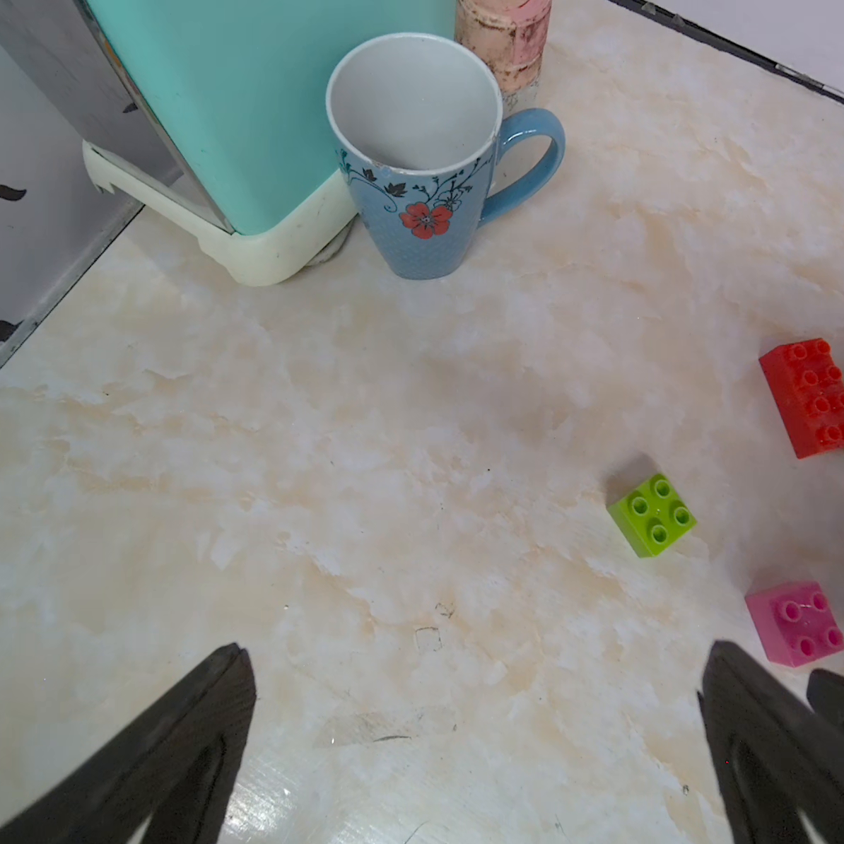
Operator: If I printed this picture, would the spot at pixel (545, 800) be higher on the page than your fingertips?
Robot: no
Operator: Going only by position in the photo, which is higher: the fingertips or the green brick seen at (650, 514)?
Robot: the green brick seen at (650, 514)
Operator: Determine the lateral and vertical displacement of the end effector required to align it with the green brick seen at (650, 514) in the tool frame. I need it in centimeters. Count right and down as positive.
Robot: 9.6, 7.3
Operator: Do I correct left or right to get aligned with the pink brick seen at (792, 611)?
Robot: right
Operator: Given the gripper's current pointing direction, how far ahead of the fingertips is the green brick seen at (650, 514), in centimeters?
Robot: 13.8
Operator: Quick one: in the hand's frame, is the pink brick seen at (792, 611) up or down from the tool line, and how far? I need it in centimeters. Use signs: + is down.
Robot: 10.8
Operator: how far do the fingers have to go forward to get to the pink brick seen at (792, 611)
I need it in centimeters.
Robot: 10.9
